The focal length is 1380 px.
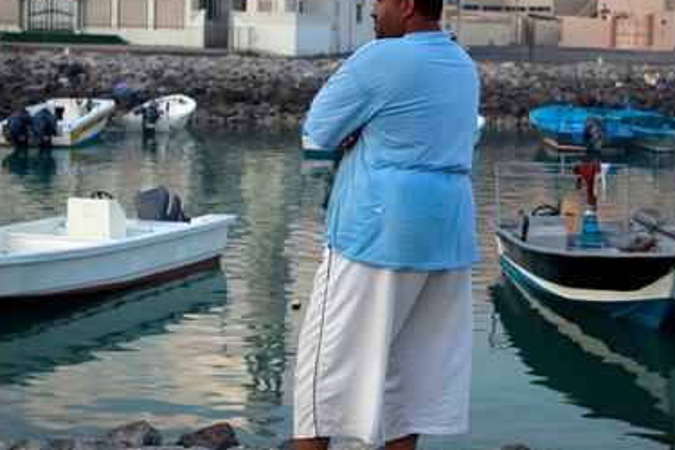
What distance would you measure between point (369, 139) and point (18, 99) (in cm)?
3911

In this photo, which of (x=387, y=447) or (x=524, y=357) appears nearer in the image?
(x=387, y=447)

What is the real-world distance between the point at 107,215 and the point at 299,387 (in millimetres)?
11807

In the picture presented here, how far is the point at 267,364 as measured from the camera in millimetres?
14929

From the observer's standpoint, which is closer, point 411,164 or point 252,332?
point 411,164

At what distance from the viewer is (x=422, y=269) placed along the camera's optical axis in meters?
5.61

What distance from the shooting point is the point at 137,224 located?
1823 centimetres

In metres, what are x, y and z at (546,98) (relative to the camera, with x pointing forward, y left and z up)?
(47.31, -7.21, 4.38)

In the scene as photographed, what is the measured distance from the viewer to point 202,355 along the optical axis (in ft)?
50.2

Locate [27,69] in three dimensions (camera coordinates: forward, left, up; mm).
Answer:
(46561, 10484, 5275)

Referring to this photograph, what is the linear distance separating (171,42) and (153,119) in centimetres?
1892

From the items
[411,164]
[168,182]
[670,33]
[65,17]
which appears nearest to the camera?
[411,164]

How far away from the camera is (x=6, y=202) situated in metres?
26.1

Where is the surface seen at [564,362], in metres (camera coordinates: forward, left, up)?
(15.57, -2.55, -1.54)

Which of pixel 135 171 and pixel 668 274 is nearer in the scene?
pixel 668 274

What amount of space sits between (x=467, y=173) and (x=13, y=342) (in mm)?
10625

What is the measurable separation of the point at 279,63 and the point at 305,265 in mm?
29869

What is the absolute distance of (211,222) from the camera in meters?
19.0

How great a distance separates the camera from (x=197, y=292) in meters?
18.3

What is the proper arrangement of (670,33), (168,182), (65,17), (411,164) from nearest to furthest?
1. (411,164)
2. (168,182)
3. (65,17)
4. (670,33)

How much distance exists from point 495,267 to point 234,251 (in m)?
4.10

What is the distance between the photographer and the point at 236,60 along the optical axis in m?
50.3

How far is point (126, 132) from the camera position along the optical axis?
1556 inches
